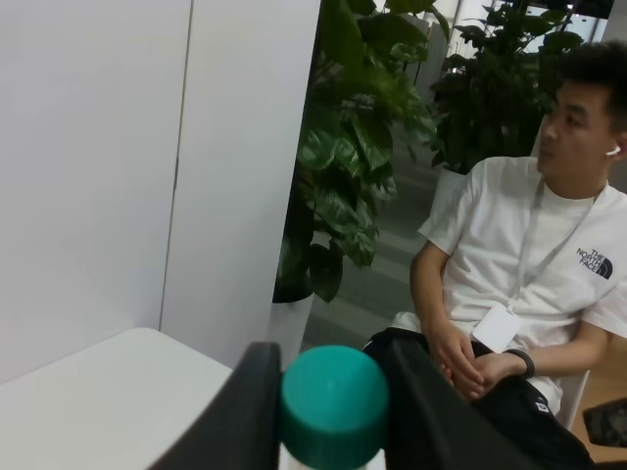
Q: Give the depth of the seated person at (x=529, y=275) relative to the camera. Answer in m. Return JSON.
A: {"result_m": 1.138}
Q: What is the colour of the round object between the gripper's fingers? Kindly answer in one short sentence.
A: The round object is teal green.
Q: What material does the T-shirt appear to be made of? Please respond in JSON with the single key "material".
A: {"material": "fabric"}
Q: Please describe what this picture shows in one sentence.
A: The picture shows a round teal object between the dark, blurred fingers of a gripper, with a pale surface and panels to the left, leafy green plants behind, and a man in a white T-shirt seated on the right.
Q: Camera distance of the surface at (x=166, y=246)? Answer in m. Return JSON.
A: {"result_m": 0.812}
